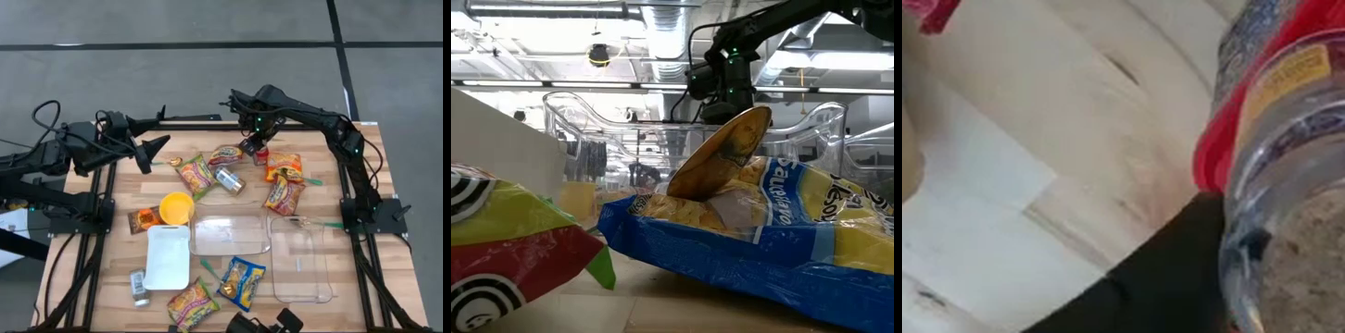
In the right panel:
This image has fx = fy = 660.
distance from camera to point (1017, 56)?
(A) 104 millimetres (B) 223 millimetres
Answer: (B)
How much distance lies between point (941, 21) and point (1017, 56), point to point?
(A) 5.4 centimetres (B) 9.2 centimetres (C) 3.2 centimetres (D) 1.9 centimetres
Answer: (B)
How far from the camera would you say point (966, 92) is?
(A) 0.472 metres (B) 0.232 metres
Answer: (B)
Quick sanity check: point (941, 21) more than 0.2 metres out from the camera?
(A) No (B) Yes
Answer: (A)
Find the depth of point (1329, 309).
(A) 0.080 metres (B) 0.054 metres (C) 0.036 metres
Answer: (A)
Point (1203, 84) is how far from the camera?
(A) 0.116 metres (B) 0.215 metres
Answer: (B)
